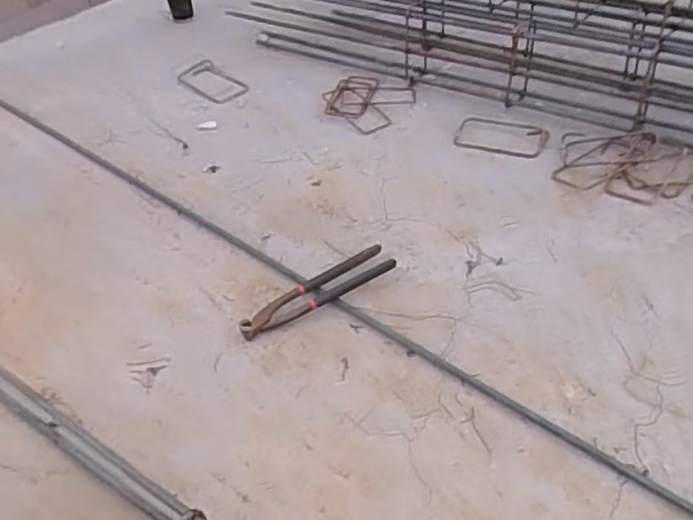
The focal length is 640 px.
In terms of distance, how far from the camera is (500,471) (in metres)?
0.671

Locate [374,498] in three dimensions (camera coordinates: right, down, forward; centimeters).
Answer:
(2.9, 24.7, 66.6)

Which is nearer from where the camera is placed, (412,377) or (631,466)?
(631,466)

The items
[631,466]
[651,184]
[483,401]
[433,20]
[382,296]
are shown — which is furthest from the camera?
[433,20]

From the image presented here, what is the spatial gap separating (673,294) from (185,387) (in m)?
0.645

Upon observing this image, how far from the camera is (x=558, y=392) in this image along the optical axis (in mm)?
740

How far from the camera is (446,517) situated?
0.640 m

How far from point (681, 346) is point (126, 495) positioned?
2.177 feet

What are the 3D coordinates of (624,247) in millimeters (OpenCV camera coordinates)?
(404, -18, 909)

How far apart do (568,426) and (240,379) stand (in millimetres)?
394

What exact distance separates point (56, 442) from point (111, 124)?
83.9 centimetres

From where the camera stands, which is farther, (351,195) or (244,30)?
(244,30)

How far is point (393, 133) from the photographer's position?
123.7 centimetres

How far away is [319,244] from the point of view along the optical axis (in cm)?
99.4

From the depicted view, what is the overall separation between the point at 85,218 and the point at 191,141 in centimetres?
27.8

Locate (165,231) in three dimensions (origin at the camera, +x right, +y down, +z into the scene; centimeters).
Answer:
(-29.3, -4.7, 106.9)

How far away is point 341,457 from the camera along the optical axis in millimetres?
706

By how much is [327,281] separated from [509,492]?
1.259 feet

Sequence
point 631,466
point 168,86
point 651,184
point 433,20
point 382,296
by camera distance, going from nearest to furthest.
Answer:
point 631,466 → point 382,296 → point 651,184 → point 433,20 → point 168,86

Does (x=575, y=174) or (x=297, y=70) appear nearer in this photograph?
(x=575, y=174)

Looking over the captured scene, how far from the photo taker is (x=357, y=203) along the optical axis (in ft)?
3.480

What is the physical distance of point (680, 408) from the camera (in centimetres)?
70.3

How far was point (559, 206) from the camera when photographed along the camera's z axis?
100.4cm
